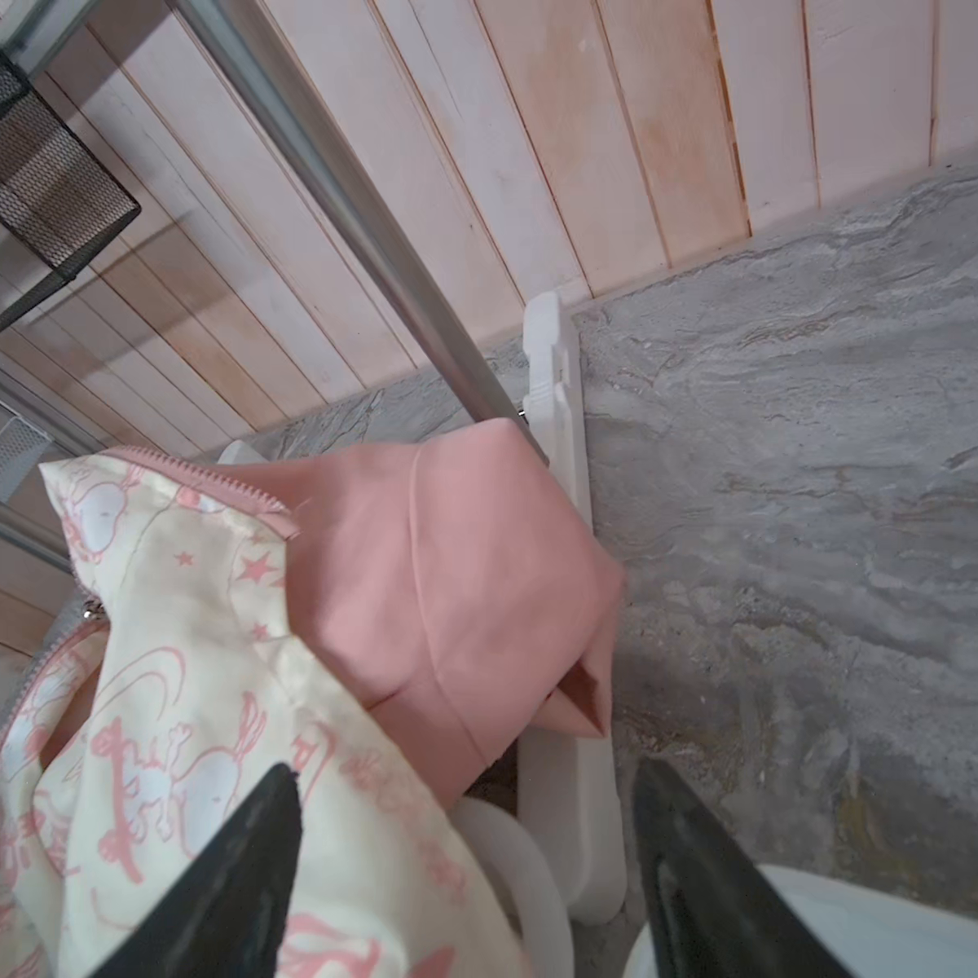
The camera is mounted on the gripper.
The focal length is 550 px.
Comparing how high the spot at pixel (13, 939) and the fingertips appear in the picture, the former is lower.
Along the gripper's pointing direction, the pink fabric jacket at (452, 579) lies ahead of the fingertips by 0.100 m.
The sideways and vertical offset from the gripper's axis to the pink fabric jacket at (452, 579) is 0.009 m to the left and 0.030 m down.
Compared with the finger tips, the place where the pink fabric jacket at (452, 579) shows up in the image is higher.
